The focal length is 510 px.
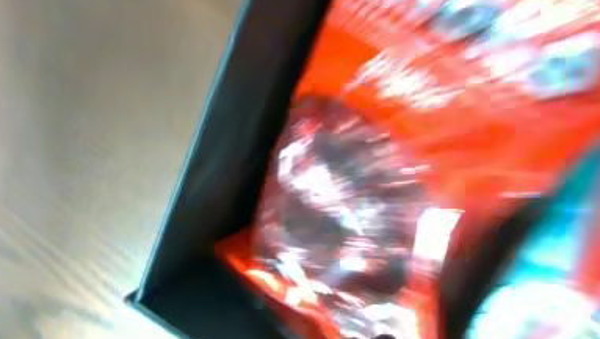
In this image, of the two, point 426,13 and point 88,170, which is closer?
point 426,13

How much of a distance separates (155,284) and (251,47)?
9.2 centimetres

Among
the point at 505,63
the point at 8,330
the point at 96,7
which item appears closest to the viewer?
the point at 505,63

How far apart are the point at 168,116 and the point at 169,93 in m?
0.012

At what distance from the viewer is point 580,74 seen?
0.137m

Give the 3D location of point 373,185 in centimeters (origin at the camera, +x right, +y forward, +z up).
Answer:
(2.5, 16.8, -0.6)

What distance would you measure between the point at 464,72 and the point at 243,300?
11.9 cm

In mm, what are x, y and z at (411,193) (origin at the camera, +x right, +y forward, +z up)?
(36, 162, -8)

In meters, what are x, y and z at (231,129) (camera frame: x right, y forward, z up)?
(-0.023, 0.177, 0.013)

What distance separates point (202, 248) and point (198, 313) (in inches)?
0.99

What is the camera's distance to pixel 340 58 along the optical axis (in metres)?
0.173

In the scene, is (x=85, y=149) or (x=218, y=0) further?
(x=85, y=149)

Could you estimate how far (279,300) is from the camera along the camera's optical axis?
0.633ft

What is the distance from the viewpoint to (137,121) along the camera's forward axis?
281mm

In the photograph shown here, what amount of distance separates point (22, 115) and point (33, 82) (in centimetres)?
2.2

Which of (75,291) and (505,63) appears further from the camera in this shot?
(75,291)

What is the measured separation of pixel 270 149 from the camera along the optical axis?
8.00 inches

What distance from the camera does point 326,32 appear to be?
17.6cm

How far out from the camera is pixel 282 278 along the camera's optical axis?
190mm

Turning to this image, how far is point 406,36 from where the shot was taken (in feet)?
0.530

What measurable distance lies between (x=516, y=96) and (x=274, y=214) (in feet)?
0.307

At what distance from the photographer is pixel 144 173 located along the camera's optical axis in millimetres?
284

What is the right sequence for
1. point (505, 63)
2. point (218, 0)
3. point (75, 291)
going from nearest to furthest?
point (505, 63) < point (218, 0) < point (75, 291)
